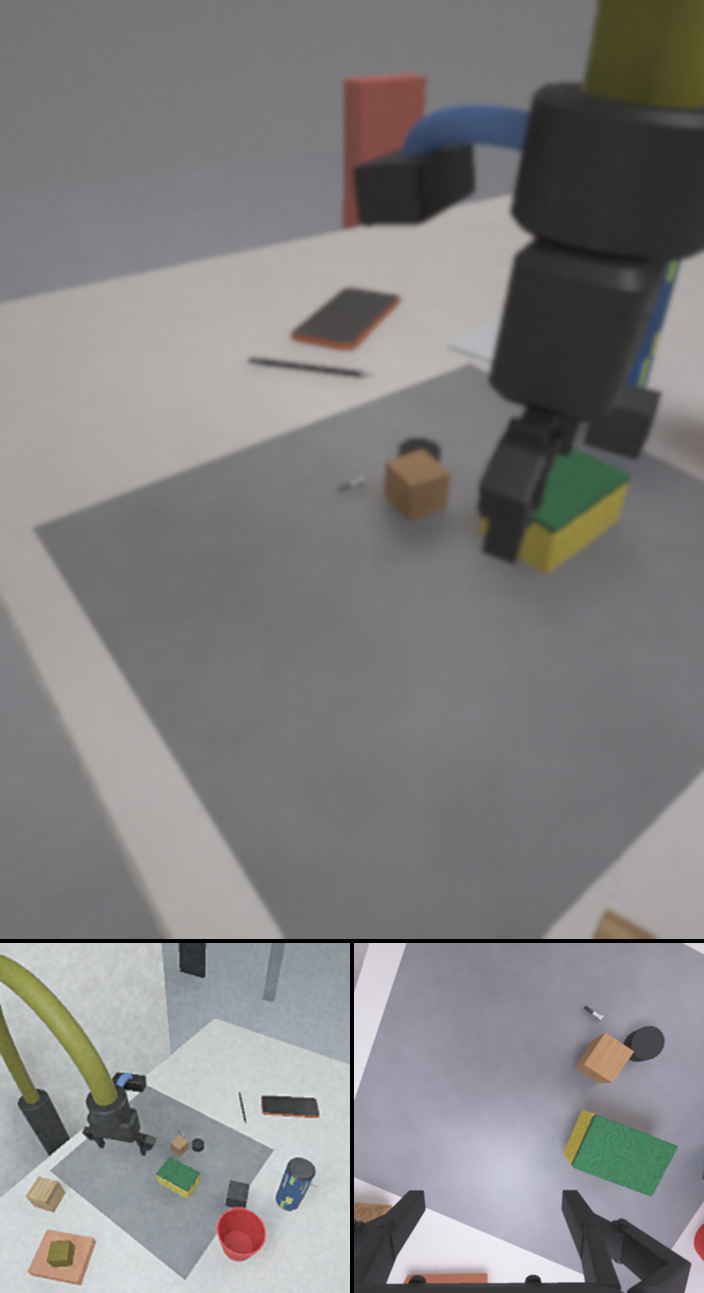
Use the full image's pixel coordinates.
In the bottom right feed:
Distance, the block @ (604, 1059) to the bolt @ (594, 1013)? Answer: Somewhere around 0.055 meters.
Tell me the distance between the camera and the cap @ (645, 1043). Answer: About 0.209 meters.
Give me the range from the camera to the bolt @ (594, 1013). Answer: Somewhere near 0.211 meters.
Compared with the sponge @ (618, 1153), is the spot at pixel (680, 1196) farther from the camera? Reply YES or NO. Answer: YES
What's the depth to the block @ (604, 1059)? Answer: Approximately 0.193 meters.
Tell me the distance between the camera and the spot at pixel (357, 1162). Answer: Roughly 0.221 meters.
